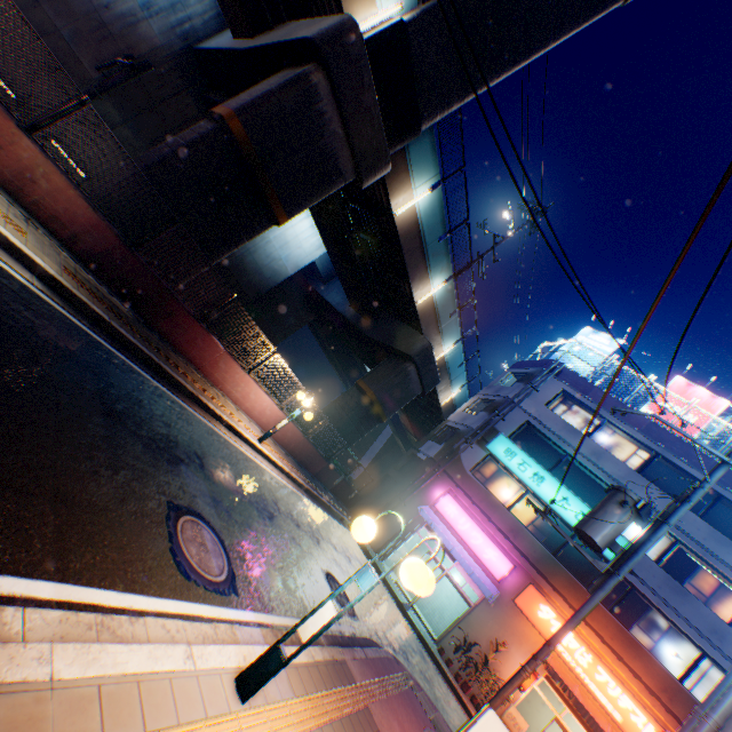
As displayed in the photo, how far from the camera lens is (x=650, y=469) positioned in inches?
735

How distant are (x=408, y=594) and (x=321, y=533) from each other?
1150 cm

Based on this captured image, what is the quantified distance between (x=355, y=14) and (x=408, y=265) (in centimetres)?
883

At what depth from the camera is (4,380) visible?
12.7ft

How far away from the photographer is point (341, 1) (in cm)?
1002

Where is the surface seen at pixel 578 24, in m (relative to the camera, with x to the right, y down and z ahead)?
(8.09, -13.02, 13.95)

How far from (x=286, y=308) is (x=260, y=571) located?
23.3m

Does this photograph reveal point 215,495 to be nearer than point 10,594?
No

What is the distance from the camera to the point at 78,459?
4086 millimetres

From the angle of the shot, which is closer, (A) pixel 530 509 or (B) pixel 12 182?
(B) pixel 12 182

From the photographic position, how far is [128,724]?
95.6 inches

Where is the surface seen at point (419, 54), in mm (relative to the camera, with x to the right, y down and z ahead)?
(1637, -9593, 11266)

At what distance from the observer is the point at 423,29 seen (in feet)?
35.9

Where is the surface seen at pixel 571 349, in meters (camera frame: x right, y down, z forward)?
(14.03, -1.13, 25.02)

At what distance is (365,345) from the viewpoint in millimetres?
23344

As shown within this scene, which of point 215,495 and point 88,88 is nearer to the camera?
point 215,495

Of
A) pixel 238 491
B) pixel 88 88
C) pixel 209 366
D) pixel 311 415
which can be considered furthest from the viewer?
pixel 88 88

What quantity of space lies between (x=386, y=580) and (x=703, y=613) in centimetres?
1280

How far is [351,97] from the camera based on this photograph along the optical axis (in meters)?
10.7

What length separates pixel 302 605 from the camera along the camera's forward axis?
271 inches

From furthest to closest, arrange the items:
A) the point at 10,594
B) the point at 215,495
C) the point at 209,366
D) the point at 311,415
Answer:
the point at 311,415
the point at 209,366
the point at 215,495
the point at 10,594

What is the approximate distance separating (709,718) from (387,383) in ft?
51.0

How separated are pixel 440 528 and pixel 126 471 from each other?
17273 mm
